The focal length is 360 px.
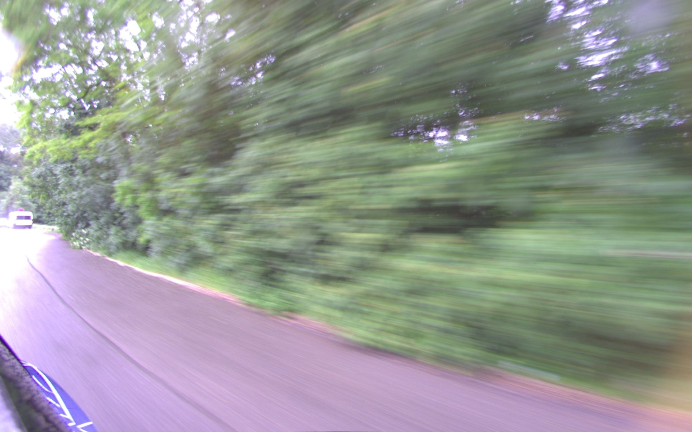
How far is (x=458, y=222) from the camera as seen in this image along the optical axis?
363 centimetres

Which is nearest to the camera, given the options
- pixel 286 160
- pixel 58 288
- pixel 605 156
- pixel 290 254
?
pixel 605 156

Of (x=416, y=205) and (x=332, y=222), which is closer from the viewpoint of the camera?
(x=416, y=205)

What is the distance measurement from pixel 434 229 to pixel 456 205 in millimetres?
358

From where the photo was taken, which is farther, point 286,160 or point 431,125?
point 286,160

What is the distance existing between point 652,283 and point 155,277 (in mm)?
10652

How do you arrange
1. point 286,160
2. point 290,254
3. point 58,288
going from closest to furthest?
1. point 286,160
2. point 290,254
3. point 58,288

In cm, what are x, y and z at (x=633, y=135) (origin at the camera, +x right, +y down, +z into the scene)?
(283, -75, 348)

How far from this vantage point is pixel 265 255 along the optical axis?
223 inches

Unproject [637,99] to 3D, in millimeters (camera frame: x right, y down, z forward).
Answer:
(2508, -948, 3041)

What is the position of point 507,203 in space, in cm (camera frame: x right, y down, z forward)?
(146, -10, 315)

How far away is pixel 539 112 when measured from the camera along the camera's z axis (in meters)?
3.13

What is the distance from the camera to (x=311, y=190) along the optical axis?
431 centimetres

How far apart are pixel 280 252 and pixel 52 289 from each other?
616 cm

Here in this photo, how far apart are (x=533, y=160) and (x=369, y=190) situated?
155 cm

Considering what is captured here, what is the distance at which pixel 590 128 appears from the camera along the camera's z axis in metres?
4.67

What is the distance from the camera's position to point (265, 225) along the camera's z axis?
6.15m

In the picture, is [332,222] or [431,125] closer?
[431,125]

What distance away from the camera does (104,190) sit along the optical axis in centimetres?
1280

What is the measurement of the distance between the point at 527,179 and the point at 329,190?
223cm

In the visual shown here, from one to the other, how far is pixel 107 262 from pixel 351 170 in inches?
521

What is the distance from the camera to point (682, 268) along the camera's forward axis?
2586mm

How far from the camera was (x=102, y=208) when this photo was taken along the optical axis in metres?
13.1
